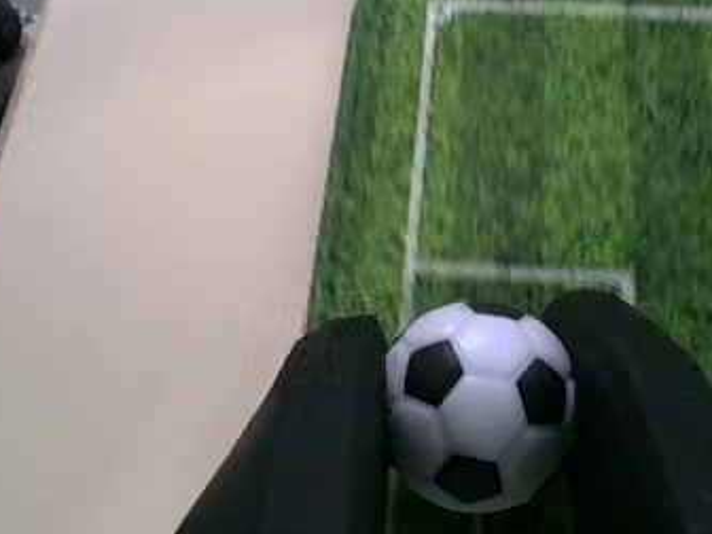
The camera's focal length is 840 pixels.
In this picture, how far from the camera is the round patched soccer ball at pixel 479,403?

8.0 cm

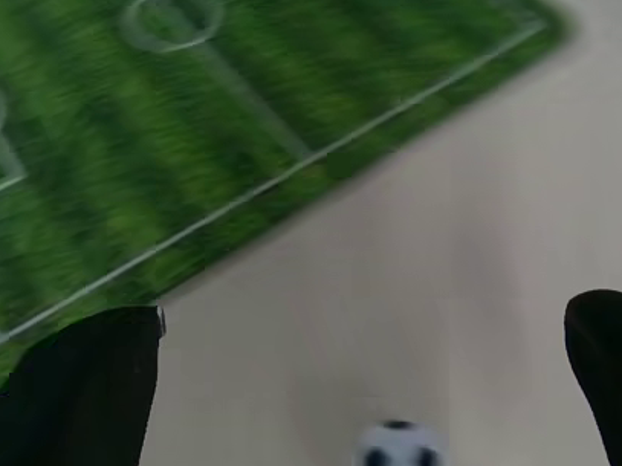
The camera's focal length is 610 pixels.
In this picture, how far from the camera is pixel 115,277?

16.7 cm

